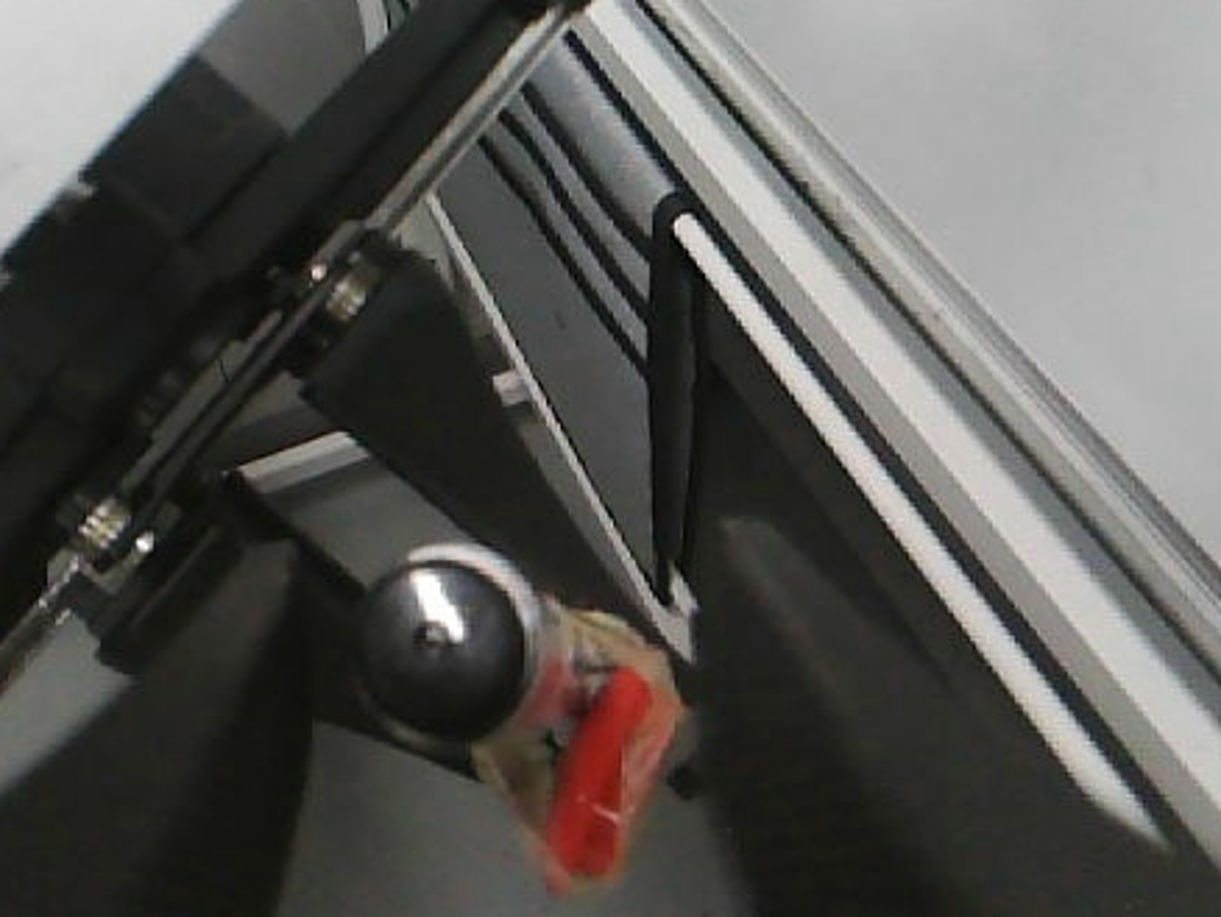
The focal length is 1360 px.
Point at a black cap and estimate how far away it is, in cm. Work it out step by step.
Position in the image: (441, 634)
Edges: (444, 561), (444, 737)
Size in pixels = 737 − 561 = 176 px
Actual size ≈ 1.2 cm
Depth = focal length × actual size ÷ size in pixels = 1360 × 1.2 ÷ 176 = 9.3 cm
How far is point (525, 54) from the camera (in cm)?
18.2
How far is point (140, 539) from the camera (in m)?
0.16
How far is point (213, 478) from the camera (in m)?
0.17
